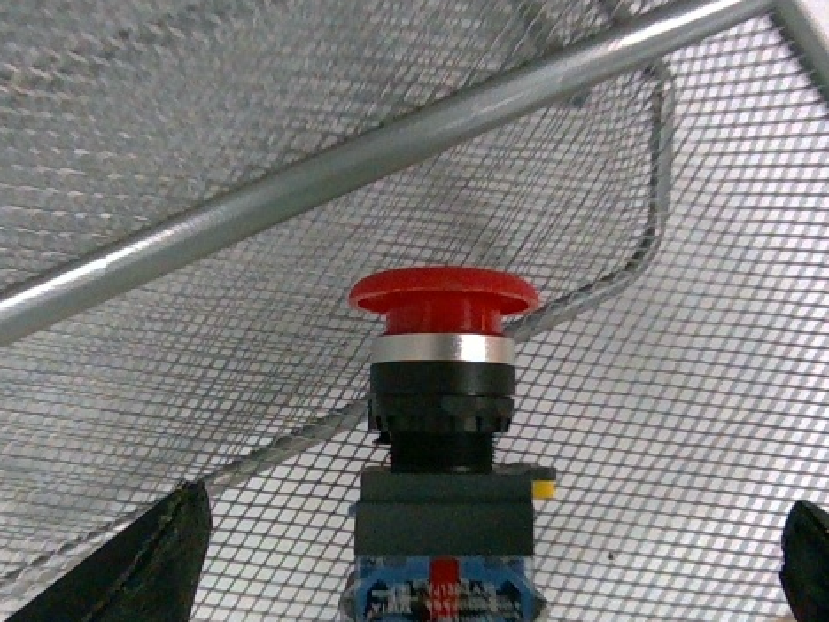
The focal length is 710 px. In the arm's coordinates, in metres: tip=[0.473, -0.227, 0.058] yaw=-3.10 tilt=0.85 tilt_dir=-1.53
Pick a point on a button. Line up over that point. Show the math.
Button: pixel (438, 511)
Where the gripper would land: (469, 509)
Gap right in the image ≈ -0.005 m
Gap up in the image ≈ -0.001 m
Image right, in the arm's axes = (cos(yaw), sin(yaw)) = (cos(-3.10), sin(-3.10)) = (-0.999, -0.042)
Image up, in the arm's axes = (-sin(yaw), cos(yaw)) = (0.042, -0.999)
Move = gap right * image right + gap up * image up = -0.005 * (-0.999, -0.042) + (-0.001) * (0.042, -0.999) = (0.005, 0.001) m
Goal = tip + move = (0.473, -0.227) + (0.005, 0.001) = (0.478, -0.226) m
Length of the move = sqrt(0.005^2 + 0.001^2) = 0.005 m
Already lined up (within 0.02 m)? 0.005 < 0.02, so yes
